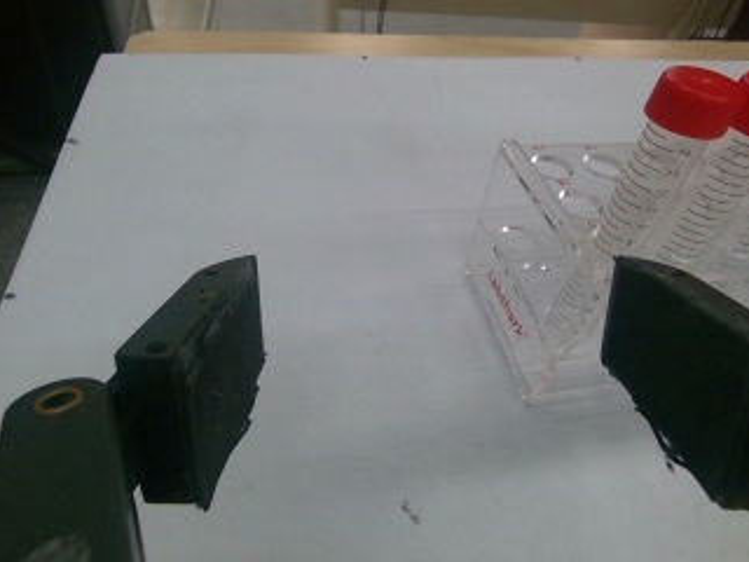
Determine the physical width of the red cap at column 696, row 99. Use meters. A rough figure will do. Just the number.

0.02

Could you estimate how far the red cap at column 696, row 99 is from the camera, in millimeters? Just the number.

125

